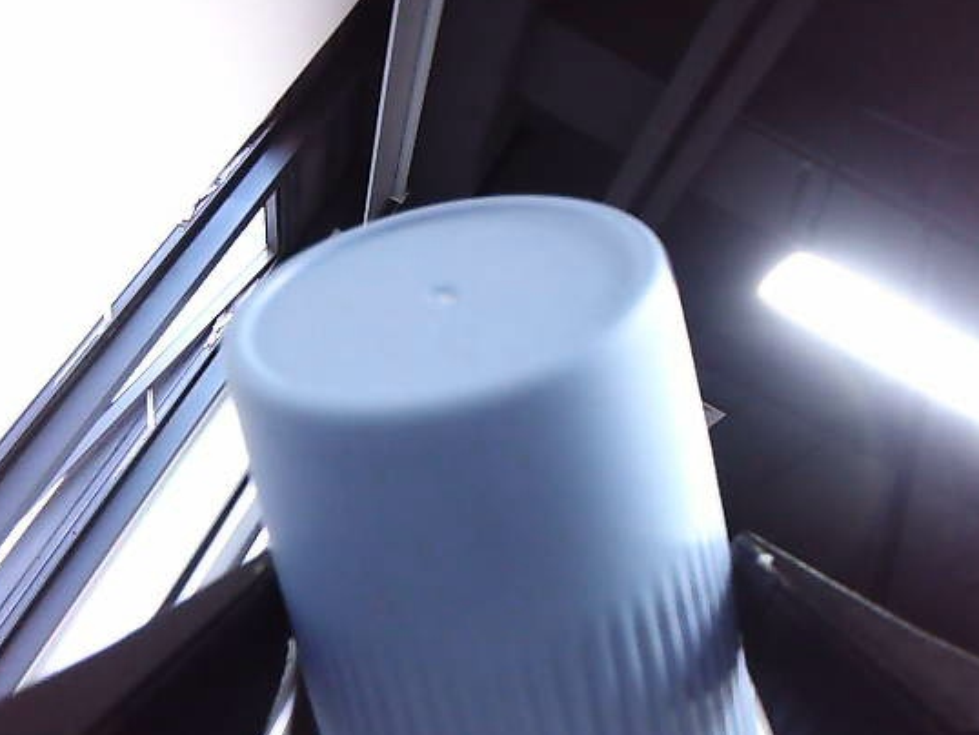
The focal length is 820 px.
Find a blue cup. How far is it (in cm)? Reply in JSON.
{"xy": [484, 508], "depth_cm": 8.9}
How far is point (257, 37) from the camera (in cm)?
168.6
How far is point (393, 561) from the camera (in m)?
0.09
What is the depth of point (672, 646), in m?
0.10
